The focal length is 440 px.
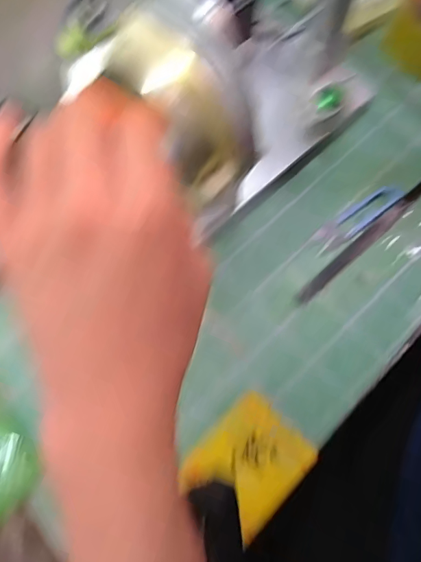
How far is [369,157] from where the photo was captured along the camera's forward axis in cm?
44.5

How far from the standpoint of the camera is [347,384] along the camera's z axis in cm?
36.7

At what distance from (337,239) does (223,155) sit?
0.608 feet

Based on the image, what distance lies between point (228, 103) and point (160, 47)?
0.047 metres

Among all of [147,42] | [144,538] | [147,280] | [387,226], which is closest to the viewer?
[147,280]

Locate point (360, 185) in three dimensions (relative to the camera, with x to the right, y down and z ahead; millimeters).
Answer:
(150, -96, 439)

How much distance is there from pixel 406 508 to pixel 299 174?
334 mm

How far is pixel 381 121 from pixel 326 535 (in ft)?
1.327

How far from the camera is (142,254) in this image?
0.170m

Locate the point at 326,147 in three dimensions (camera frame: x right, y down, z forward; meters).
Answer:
(0.117, -0.134, 0.439)

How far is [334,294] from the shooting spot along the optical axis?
392 millimetres

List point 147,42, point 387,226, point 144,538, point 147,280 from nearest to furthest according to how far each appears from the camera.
point 147,280 < point 144,538 < point 147,42 < point 387,226

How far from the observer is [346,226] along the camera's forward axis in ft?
1.351

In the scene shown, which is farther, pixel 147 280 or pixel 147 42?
pixel 147 42

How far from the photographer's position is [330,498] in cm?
43.1

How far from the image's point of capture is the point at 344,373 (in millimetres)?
369

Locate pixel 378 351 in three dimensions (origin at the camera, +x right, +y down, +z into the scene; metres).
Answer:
(0.142, 0.059, 0.374)

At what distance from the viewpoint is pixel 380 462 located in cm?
43.8

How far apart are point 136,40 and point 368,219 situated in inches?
10.54

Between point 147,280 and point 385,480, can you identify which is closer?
point 147,280

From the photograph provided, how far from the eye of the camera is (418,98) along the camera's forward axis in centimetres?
44.1

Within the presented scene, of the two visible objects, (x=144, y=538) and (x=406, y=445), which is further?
(x=406, y=445)

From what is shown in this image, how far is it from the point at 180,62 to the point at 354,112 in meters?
0.268
